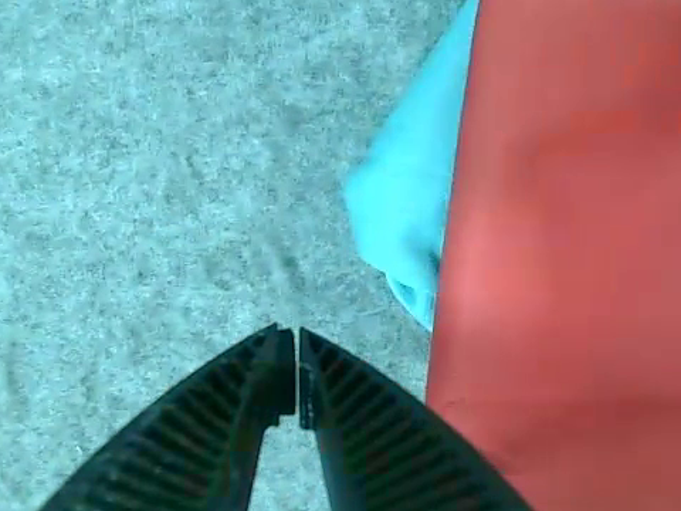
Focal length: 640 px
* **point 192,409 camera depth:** 11 centimetres
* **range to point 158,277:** 21 centimetres
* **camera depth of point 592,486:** 17 centimetres
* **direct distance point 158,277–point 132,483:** 13 centimetres
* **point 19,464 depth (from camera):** 24 centimetres
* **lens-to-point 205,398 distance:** 11 centimetres
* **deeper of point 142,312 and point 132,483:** point 142,312
